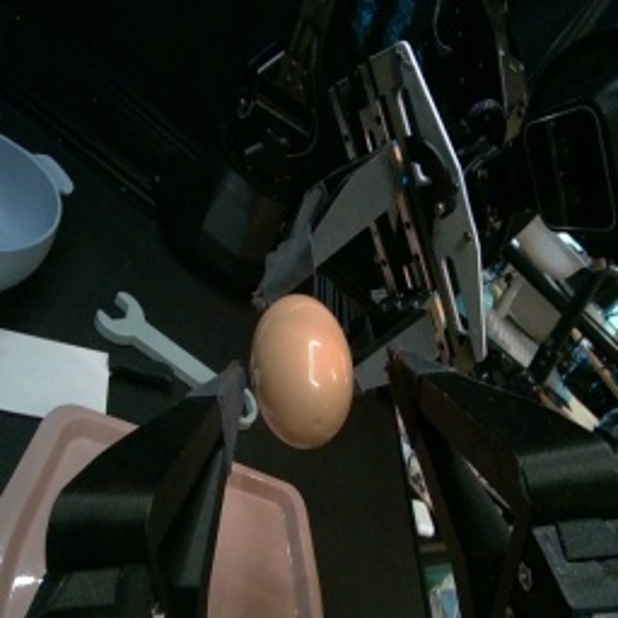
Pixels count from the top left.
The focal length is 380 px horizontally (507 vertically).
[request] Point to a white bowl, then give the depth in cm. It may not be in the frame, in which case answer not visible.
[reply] (27,213), 30.0 cm
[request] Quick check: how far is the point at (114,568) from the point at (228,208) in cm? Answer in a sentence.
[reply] I'd say 36.3 cm.
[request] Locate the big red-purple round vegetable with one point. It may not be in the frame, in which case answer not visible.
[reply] not visible
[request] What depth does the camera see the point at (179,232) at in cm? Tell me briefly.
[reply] About 40.0 cm.
